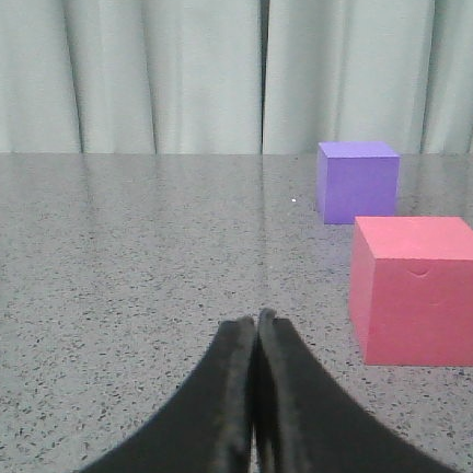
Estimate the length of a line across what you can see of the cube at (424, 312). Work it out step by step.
Actual size ≈ 8.1 cm
Endpoints: (424, 217), (424, 365)
Size in pixels = 365 − 217 = 148 px
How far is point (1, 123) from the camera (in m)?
0.716
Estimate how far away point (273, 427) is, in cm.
8.7
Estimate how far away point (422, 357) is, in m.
0.271
